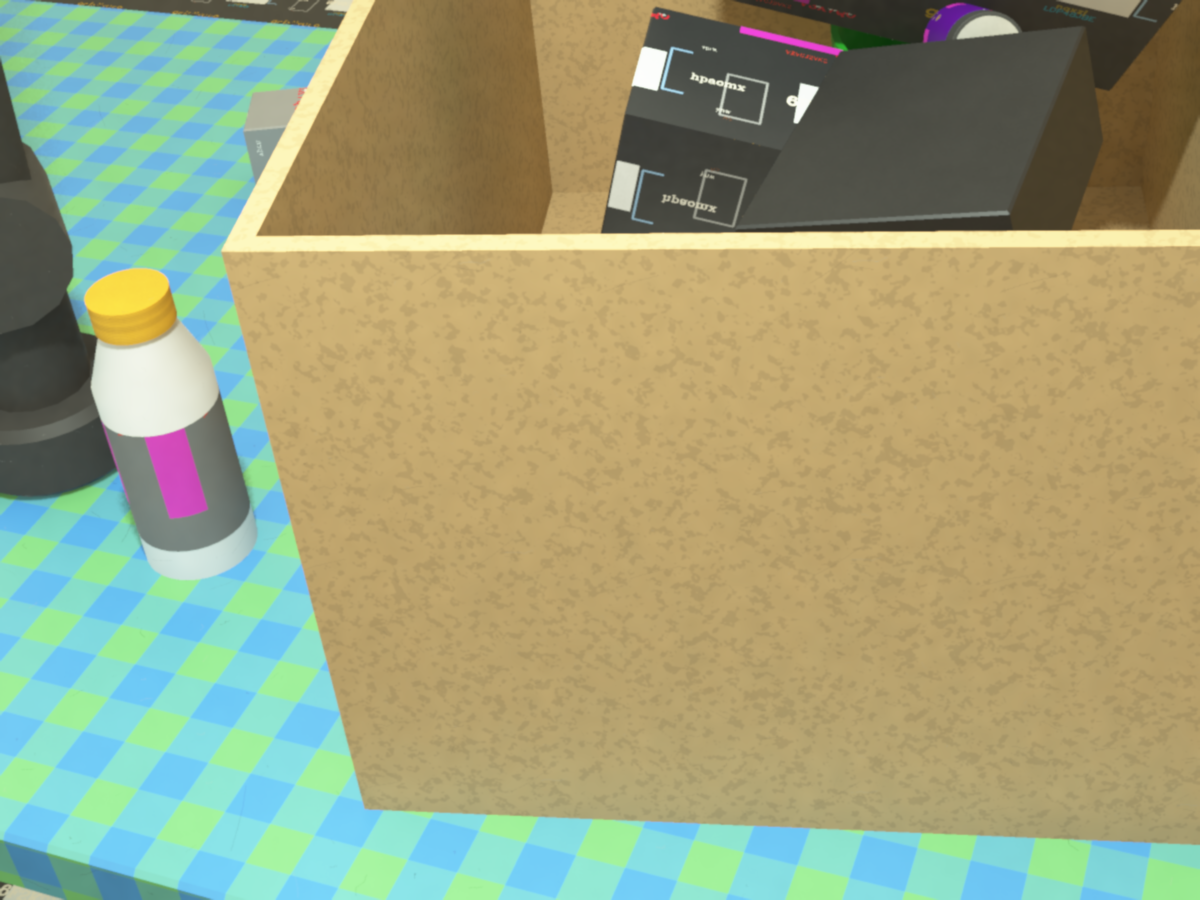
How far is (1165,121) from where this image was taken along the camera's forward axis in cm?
78.1

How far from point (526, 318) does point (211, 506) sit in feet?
0.844

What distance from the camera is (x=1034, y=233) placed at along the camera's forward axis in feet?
1.412

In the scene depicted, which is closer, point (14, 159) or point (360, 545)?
point (360, 545)

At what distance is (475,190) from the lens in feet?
2.352

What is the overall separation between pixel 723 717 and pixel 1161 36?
0.424m

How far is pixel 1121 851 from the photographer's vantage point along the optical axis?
0.554 m

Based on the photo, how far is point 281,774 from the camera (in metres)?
0.608

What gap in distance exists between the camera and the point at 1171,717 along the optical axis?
0.520 meters

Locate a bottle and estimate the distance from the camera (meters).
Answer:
(167, 429), 0.646 meters

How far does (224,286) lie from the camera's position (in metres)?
0.855

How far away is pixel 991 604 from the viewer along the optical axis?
19.70 inches

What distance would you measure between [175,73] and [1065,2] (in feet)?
1.918

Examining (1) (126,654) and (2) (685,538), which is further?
(1) (126,654)

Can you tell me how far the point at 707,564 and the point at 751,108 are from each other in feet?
0.634

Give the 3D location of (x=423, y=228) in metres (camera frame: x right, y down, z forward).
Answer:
(-0.063, -0.079, 0.634)

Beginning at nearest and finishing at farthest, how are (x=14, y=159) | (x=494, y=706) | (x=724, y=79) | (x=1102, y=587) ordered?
(x=1102, y=587) → (x=494, y=706) → (x=724, y=79) → (x=14, y=159)

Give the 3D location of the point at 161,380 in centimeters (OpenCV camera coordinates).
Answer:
(-15.7, -2.5, 63.7)
